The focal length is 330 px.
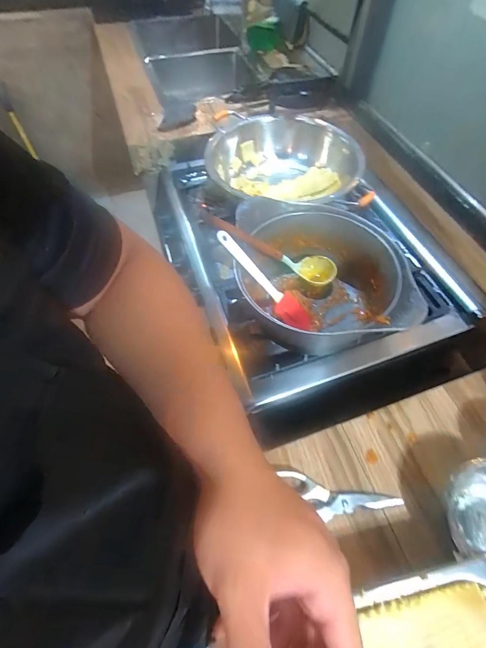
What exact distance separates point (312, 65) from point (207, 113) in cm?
52.6

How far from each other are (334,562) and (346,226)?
57.2 cm

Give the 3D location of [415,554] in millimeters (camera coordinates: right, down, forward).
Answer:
(231, 304, 431)

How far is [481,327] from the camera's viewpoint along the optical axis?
65.9cm

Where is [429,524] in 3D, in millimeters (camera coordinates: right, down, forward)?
(262, 278, 449)

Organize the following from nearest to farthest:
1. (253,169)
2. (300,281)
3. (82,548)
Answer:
(82,548) → (300,281) → (253,169)

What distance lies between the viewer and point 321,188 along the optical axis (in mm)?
867

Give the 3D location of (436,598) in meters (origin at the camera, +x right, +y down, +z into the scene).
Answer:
(0.225, 0.316, 0.375)

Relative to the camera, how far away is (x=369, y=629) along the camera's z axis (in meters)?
0.367

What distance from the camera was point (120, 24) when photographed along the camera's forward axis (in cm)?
136.6

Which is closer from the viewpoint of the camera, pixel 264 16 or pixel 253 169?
pixel 253 169

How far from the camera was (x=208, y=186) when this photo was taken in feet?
2.982

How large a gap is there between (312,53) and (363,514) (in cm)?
144.8

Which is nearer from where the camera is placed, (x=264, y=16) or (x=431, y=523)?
(x=431, y=523)

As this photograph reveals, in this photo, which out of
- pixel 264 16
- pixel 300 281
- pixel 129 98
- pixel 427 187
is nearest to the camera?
pixel 300 281

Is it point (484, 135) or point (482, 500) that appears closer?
point (482, 500)

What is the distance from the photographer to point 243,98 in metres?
1.068

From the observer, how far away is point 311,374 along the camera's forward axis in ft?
2.054

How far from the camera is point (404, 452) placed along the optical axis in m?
0.499

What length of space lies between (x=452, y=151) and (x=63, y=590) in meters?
1.713

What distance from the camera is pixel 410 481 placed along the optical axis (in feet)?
1.566

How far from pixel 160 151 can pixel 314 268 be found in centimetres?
64.2

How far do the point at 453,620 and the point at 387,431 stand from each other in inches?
8.69
